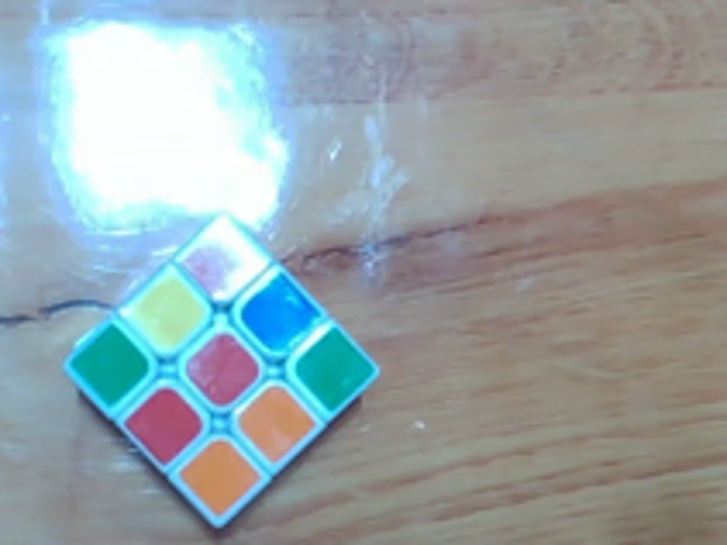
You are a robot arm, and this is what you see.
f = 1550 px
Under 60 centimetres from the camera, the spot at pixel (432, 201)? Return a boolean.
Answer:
true
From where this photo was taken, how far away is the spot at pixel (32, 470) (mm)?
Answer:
roughly 418 millimetres
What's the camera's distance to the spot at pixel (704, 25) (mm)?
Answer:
roughly 446 millimetres
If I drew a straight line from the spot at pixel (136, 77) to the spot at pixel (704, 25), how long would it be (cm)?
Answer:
roughly 15.5 centimetres
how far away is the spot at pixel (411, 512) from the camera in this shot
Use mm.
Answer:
roughly 431 millimetres
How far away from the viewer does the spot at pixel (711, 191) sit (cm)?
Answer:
roughly 44.4 centimetres
